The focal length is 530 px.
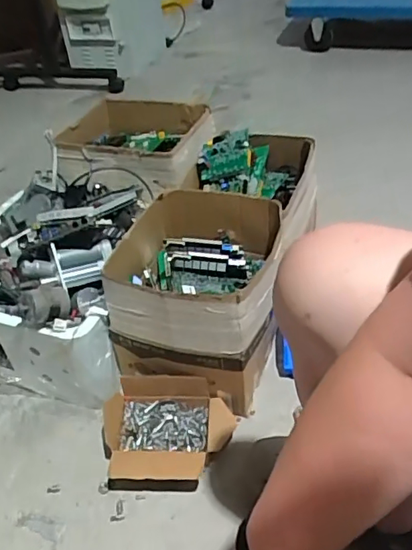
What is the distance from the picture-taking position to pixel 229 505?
0.823 meters

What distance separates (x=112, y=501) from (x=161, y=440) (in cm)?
12.5

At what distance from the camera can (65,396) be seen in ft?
3.280

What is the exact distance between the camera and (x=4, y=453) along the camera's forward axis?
0.942m

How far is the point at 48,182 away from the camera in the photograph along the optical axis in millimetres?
1102

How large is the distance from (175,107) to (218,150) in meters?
0.153

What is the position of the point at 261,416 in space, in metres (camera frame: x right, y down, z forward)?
(0.101, 0.258, 0.953)

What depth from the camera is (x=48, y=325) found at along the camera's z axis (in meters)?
0.873

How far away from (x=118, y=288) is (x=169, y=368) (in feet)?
0.586

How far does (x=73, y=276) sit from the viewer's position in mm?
909

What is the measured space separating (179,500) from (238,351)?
26.1 cm

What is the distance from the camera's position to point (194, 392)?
3.033 feet

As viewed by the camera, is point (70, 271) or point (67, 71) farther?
point (67, 71)

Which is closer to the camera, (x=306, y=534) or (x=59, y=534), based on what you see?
(x=306, y=534)

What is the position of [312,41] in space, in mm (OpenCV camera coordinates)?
(404, -884, 2041)

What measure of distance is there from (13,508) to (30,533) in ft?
0.186

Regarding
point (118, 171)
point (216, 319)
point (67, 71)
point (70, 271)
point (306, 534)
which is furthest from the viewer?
point (67, 71)

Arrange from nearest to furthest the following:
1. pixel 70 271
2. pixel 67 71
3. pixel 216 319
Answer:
pixel 216 319 → pixel 70 271 → pixel 67 71

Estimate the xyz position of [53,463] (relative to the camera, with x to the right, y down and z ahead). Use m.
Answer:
(-0.269, 0.333, 0.913)

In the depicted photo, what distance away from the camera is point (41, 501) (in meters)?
0.861

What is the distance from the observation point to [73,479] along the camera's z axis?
88.8cm

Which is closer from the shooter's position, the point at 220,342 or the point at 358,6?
the point at 220,342

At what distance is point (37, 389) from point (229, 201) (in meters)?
0.520
